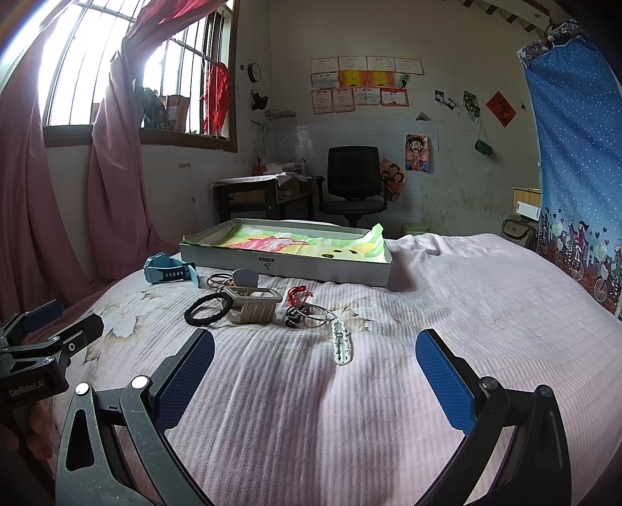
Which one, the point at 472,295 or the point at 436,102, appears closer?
the point at 472,295

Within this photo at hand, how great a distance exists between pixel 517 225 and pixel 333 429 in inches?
65.94

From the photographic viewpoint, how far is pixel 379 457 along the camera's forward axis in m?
0.107

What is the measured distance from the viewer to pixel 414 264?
0.441 m

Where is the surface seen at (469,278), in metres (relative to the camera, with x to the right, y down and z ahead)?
(0.274, 0.028, 0.353)

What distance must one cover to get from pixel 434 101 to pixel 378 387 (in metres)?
2.588

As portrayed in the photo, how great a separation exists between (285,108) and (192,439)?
256.7 centimetres

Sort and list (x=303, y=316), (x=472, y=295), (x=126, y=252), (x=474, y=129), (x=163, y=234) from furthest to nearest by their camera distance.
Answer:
(x=474, y=129) → (x=163, y=234) → (x=126, y=252) → (x=472, y=295) → (x=303, y=316)

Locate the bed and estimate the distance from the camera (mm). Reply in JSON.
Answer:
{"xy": [446, 280], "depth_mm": 358}

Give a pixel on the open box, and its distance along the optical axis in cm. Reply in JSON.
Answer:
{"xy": [285, 257], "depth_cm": 33.7}

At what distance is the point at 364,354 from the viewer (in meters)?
0.185

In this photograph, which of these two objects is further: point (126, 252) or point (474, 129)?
point (474, 129)

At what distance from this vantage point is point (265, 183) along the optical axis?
3.901 ft

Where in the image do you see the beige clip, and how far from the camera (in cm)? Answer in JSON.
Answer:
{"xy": [254, 305], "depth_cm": 22.8}

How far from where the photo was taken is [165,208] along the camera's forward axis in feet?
2.975

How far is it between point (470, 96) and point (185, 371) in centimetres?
287.4

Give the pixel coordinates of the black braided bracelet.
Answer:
(208, 309)

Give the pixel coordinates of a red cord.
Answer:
(297, 293)

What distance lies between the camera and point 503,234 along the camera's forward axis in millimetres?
1209

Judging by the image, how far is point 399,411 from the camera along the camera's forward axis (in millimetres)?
134

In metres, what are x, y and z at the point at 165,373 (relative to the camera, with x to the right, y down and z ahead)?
(-0.053, 0.040, 0.067)

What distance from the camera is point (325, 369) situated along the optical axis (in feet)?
0.580
